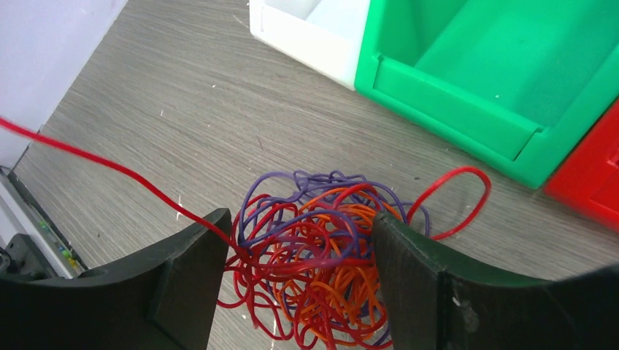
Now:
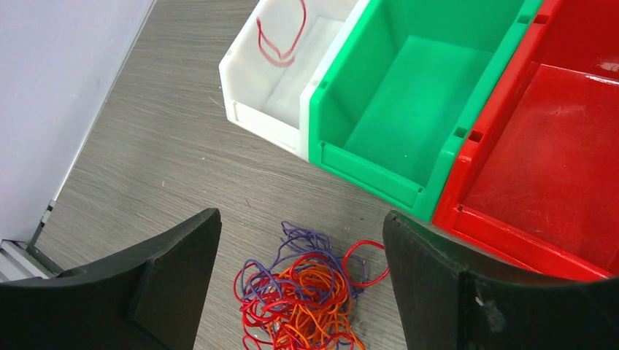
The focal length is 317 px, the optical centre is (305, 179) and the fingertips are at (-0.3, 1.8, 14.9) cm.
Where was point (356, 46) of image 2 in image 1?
out of view
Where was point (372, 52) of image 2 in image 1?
out of view
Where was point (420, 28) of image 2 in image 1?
out of view
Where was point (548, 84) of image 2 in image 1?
out of view
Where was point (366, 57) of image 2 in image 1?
out of view
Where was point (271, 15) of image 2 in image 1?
out of view
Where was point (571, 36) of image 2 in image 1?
out of view
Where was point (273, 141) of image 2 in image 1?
[306, 61]
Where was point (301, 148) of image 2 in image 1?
[346, 67]
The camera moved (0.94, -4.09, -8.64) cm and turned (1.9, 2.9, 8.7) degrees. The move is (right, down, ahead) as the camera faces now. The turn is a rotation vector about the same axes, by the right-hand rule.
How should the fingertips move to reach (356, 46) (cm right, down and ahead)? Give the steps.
Match in image 1: out of view, so can't triangulate
Depth ~ 26.0 cm
Right of the camera = (x - centre x) * depth / focal length = (356 - 305) * 26.0 / 317 = 4.2 cm
Down from the camera = (y - centre y) * depth / focal length = (46 - 179) * 26.0 / 317 = -10.9 cm
From the fingertips = (right, down, depth) - fingertips = (4.2, -10.9, 26.0) - (-0.3, 1.8, 14.9) = (4.5, -12.7, 11.1) cm
Between the fingers? no
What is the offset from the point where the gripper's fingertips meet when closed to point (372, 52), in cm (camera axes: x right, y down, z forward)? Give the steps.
Match in image 1: out of view, so can't triangulate
Depth ~ 28.3 cm
Right of the camera = (x - centre x) * depth / focal length = (372 - 305) * 28.3 / 317 = 6.0 cm
Down from the camera = (y - centre y) * depth / focal length = (52 - 179) * 28.3 / 317 = -11.3 cm
From the fingertips = (right, down, depth) - fingertips = (6.0, -11.3, 28.3) - (-0.3, 1.8, 14.9) = (6.3, -13.1, 13.4) cm
Between the fingers? no
